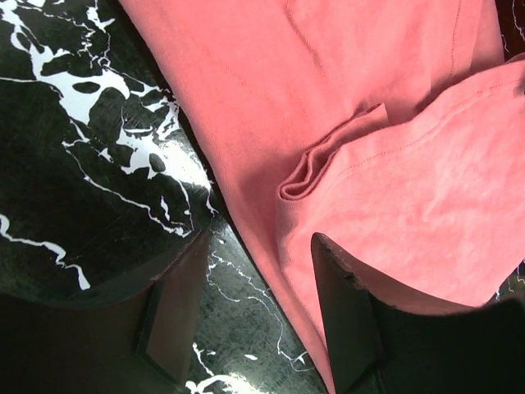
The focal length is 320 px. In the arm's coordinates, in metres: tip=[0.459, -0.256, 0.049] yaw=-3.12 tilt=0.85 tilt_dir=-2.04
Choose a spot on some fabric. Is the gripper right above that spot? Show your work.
Fabric: at (362, 122)
Going straight down, the gripper lands at: (238, 230)
Error right in the image ≈ 0.069 m
Error up in the image ≈ 0.058 m
Image right, in the arm's axes = (cos(yaw), sin(yaw)) = (cos(-3.12), sin(-3.12)) = (-1.000, -0.022)
Image up, in the arm's axes = (-sin(yaw), cos(yaw)) = (0.022, -1.000)
Move = error right * image right + error up * image up = 0.069 * (-1.000, -0.022) + 0.058 * (0.022, -1.000) = (-0.068, -0.060) m
Target = tip + move = (0.459, -0.256) + (-0.068, -0.060) = (0.391, -0.316) m
Distance to move = sqrt((-0.068)^2 + (-0.060)^2) = 0.091 m
Lined up (within 0.02 m)? 0.091 >= 0.02, so no
